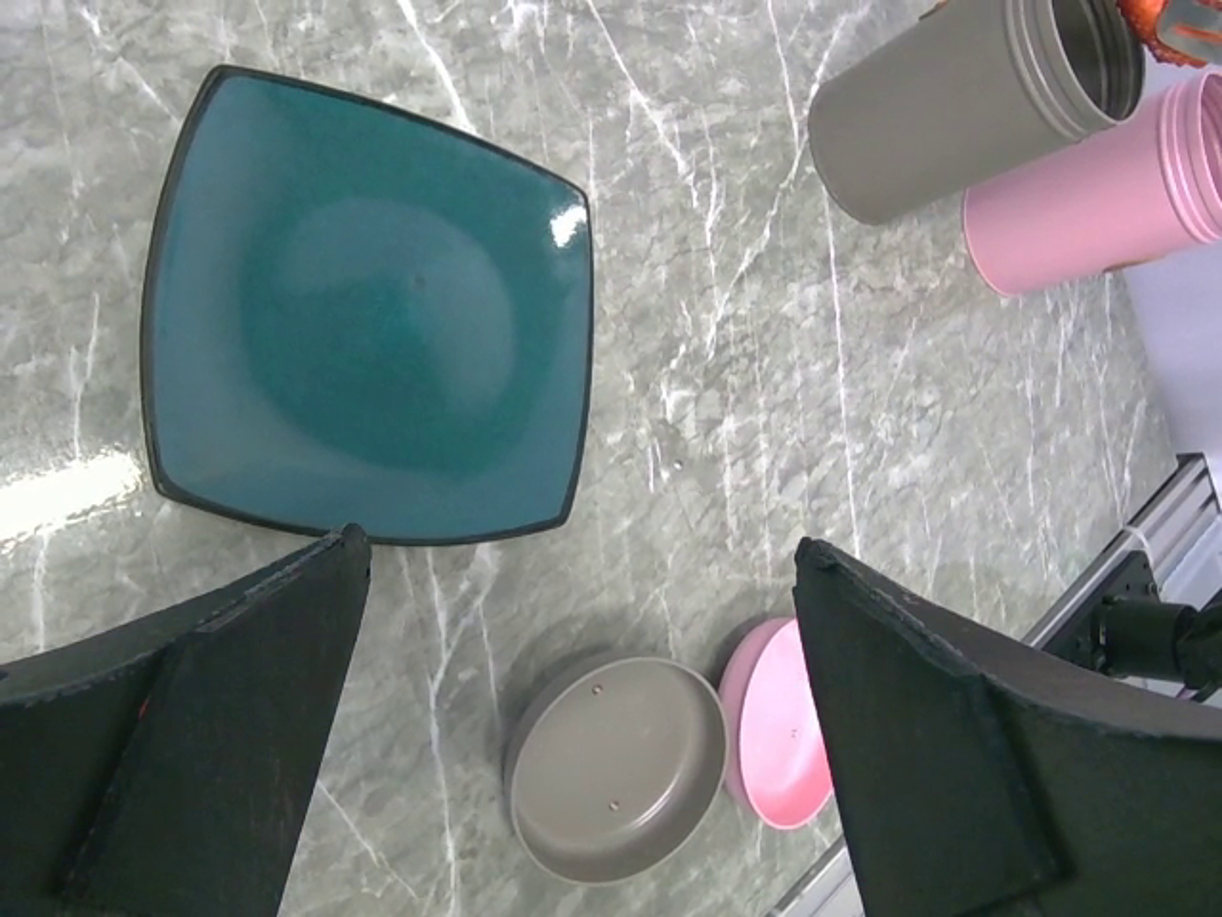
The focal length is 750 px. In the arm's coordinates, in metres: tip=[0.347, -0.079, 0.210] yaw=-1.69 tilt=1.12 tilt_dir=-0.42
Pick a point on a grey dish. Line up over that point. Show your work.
Grey dish: at (617, 753)
Where the gripper would land: (353, 563)
Offset right in the image ≈ 0.133 m
Offset up in the image ≈ -0.090 m
Image right, in the arm's axes = (cos(yaw), sin(yaw)) = (cos(-1.69), sin(-1.69)) = (-0.119, -0.993)
Image up, in the arm's axes = (-sin(yaw), cos(yaw)) = (0.993, -0.119)
Move = offset right × image right + offset up × image up = 0.133 × (-0.119, -0.993) + (-0.090) × (0.993, -0.119) = (-0.105, -0.121) m
Goal = tip + move = (0.347, -0.079) + (-0.105, -0.121) = (0.242, -0.200) m
Length of the move = √((-0.105)² + (-0.121)²) = 0.160 m
Lined up to begin with (within 0.02 m)? 0.160 ≥ 0.02, so no
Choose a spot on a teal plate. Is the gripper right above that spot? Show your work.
Teal plate: at (367, 333)
Where the gripper would land: (353, 563)
Offset right in the image ≈ -0.004 m
Offset up in the image ≈ 0.096 m
Image right, in the arm's axes = (cos(yaw), sin(yaw)) = (cos(-1.69), sin(-1.69)) = (-0.119, -0.993)
Image up, in the arm's axes = (-sin(yaw), cos(yaw)) = (0.993, -0.119)
Move = offset right × image right + offset up × image up = -0.004 × (-0.119, -0.993) + 0.096 × (0.993, -0.119) = (0.096, -0.007) m
Goal = tip + move = (0.347, -0.079) + (0.096, -0.007) = (0.443, -0.086) m
Length of the move = √(0.096² + (-0.007)²) = 0.096 m
Lined up (within 0.02 m)? 0.096 ≥ 0.02, so no
